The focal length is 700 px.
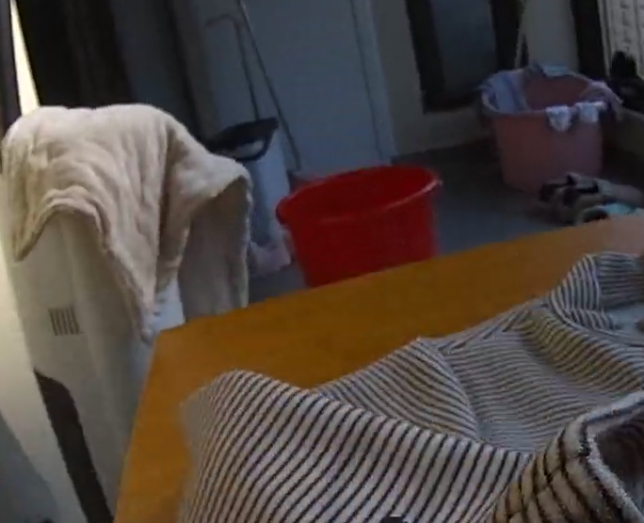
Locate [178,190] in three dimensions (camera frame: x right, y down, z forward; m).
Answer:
(-0.106, -0.053, 0.513)

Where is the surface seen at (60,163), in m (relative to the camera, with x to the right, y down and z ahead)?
(-0.195, -0.076, 0.496)

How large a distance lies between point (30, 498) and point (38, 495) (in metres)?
0.016

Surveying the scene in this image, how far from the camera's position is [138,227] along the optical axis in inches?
18.70

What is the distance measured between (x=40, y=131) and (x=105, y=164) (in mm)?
81

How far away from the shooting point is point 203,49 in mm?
2622

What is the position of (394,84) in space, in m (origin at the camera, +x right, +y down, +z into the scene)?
(0.269, -0.718, 2.788)

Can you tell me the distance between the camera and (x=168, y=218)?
0.510m

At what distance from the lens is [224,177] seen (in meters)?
0.538

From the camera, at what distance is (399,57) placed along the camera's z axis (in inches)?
108.47

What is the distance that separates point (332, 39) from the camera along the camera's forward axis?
2641mm

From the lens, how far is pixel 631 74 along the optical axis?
2434 millimetres

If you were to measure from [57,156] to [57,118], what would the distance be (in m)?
0.048

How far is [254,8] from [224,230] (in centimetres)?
227.9

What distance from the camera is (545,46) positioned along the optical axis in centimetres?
274.9

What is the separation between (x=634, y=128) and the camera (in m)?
2.404
